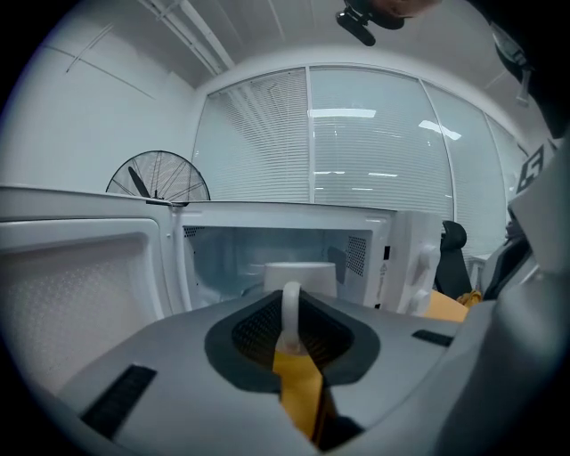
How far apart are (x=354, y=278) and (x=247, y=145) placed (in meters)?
1.091

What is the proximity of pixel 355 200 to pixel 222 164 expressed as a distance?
1030 mm

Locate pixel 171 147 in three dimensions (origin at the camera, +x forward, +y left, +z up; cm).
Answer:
(95.1, 112.2, 77.9)

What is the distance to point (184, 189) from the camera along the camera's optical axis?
2.534 ft

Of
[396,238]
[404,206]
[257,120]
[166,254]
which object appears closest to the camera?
[166,254]

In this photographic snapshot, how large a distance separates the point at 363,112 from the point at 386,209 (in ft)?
3.438

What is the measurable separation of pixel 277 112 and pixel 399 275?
1.218 metres

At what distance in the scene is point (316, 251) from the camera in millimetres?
429

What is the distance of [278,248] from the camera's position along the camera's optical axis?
0.447m

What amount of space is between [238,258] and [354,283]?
34.9 centimetres

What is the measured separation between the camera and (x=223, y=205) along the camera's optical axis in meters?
0.165

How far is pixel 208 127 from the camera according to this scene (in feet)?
3.290

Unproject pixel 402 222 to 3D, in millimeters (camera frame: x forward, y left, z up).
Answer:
(165, -172, 8)

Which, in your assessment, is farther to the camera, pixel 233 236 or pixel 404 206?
pixel 404 206

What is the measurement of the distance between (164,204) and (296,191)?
2.548ft

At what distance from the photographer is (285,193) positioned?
86.7 cm

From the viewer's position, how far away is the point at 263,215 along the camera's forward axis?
169 millimetres

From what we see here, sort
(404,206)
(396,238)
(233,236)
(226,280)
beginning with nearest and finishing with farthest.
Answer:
(396,238), (226,280), (233,236), (404,206)

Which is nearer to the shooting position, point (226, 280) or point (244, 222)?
point (244, 222)

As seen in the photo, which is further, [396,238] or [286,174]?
[286,174]

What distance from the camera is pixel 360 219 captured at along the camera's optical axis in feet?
0.580

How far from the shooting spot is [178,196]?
76.2 cm

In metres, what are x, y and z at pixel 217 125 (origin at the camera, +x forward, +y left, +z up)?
(0.980, 0.635, 0.941)
